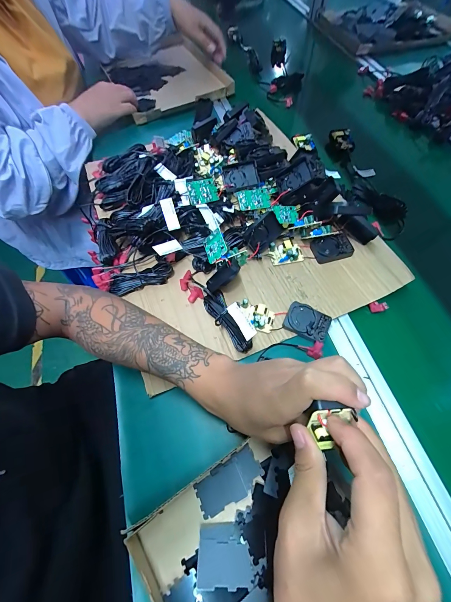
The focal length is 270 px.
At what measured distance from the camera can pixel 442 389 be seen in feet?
3.040

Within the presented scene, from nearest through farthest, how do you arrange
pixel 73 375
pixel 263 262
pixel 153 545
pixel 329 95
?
pixel 153 545
pixel 263 262
pixel 73 375
pixel 329 95

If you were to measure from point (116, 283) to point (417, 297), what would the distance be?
1.051 meters

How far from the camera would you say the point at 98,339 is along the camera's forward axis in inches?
12.47

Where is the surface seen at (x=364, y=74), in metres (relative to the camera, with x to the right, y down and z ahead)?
(0.394, -0.642, 0.755)

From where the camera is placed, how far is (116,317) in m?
0.323

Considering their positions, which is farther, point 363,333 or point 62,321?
point 363,333

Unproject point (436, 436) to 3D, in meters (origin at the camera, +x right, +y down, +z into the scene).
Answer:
(0.693, 0.445, 0.878)

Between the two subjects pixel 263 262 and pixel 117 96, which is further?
pixel 117 96

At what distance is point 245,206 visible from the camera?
44.1 centimetres

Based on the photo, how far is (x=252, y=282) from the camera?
0.420 m

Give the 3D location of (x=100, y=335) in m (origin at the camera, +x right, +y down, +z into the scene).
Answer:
(-0.147, 0.041, 0.316)

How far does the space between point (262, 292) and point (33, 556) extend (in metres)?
0.385

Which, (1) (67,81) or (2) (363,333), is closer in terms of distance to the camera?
(1) (67,81)

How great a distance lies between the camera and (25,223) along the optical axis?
656mm

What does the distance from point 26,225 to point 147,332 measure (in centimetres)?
57.6

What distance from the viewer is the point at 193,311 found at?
0.398 metres

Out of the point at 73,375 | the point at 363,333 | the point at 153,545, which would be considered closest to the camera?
the point at 153,545

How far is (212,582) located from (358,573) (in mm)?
185

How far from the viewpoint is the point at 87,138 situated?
1.901ft

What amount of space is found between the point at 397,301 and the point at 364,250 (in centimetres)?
71.7

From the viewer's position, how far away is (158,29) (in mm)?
719

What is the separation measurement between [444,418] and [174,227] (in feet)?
3.539
